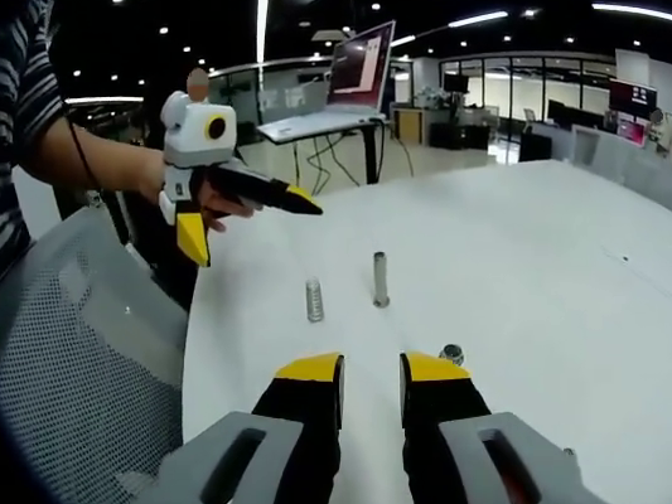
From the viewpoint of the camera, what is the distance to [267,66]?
446.0 cm

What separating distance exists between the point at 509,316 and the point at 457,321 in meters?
0.058

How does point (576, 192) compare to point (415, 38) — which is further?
point (415, 38)

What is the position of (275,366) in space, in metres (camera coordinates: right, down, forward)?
(-0.054, 0.099, 0.215)

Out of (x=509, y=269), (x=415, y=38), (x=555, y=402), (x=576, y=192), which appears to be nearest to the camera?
(x=555, y=402)

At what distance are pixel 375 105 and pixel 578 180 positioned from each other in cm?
68.7

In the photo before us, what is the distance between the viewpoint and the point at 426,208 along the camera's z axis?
18.21 inches

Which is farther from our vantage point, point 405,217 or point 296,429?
point 405,217

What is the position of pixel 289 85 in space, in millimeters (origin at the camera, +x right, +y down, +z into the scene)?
(-1052, -3444, 4734)

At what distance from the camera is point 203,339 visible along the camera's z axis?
246 millimetres

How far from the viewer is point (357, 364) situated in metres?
0.208

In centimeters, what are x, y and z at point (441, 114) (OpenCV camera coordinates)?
(184.4, -246.0, 403.1)

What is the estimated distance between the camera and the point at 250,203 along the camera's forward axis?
0.993ft

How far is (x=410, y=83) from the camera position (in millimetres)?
4797

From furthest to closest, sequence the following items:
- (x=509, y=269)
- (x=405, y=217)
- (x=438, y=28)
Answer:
(x=438, y=28) → (x=405, y=217) → (x=509, y=269)

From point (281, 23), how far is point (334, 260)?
5186 mm

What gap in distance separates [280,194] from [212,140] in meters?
0.098

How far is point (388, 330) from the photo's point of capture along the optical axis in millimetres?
236

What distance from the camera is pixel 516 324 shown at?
0.685 ft

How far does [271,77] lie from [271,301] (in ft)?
19.055

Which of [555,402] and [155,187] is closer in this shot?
[555,402]

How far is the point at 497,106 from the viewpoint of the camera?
4.098 m

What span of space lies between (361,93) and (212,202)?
0.495 m
